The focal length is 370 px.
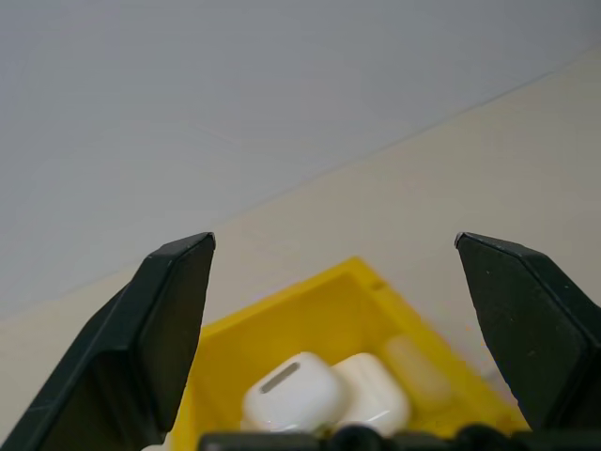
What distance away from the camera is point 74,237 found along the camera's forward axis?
428 mm

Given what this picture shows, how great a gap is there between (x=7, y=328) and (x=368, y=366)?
0.44 metres

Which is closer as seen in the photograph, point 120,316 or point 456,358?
point 120,316

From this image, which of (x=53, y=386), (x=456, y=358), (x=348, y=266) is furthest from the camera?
(x=348, y=266)

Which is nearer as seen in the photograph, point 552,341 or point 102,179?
point 552,341

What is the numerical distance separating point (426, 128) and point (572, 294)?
53.8 centimetres

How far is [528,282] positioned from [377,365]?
149 mm

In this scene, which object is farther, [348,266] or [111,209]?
[111,209]

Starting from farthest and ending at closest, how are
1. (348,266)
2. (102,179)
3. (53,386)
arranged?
(102,179), (348,266), (53,386)

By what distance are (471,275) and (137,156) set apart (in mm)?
419

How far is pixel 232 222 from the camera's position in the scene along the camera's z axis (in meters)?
0.50

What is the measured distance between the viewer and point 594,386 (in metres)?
0.06

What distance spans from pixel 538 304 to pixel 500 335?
15 millimetres

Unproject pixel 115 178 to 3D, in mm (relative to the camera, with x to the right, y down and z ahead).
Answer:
(-215, -56, 426)

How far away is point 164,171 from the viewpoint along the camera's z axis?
442 mm

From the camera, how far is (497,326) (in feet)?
0.27

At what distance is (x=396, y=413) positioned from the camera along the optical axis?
0.18 meters

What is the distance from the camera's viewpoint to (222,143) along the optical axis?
456 millimetres

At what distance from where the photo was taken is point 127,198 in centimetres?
43.6

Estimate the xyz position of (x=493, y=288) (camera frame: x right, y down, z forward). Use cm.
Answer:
(4.5, 1.4, 8.4)

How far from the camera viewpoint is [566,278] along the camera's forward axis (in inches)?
2.76

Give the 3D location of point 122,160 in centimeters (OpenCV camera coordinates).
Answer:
(-20.5, -7.7, 42.4)

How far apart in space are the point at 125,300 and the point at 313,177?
454mm
